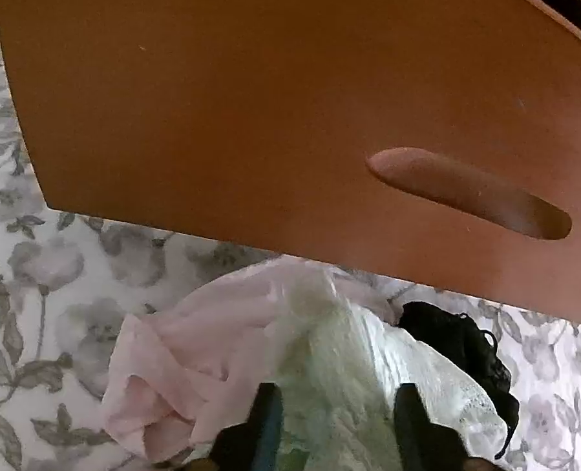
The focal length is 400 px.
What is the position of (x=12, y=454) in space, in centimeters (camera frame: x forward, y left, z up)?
(18.9, 19.6, -13.6)

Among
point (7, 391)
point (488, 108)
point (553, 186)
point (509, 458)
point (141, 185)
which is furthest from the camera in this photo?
point (509, 458)

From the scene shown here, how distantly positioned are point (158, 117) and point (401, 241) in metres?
0.112

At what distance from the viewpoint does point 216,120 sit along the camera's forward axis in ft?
0.407

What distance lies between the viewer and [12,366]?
8.73 inches

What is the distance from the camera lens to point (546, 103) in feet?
0.328

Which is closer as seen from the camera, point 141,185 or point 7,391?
point 141,185

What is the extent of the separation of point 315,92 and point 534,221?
10.8 cm

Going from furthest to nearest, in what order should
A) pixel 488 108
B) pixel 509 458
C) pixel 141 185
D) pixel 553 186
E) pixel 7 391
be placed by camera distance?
pixel 509 458
pixel 7 391
pixel 141 185
pixel 553 186
pixel 488 108

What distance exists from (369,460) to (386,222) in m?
0.095

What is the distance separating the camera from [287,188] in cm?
14.8

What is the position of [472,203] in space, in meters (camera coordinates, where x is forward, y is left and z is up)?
(0.144, -0.071, 0.014)

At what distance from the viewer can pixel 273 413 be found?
10.0 centimetres

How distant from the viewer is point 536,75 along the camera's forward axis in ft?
0.304

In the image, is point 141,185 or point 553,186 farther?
point 141,185

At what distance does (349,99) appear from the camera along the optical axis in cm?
11.3

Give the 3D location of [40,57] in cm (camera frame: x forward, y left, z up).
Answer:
(10.0, 8.1, 6.0)

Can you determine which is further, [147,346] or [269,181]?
[147,346]

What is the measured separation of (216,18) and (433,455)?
12.2 centimetres

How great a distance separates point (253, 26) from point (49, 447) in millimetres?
266

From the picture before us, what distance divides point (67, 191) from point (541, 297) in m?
0.255

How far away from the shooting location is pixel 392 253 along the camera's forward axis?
17.7 centimetres

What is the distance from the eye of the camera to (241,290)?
26.4 centimetres
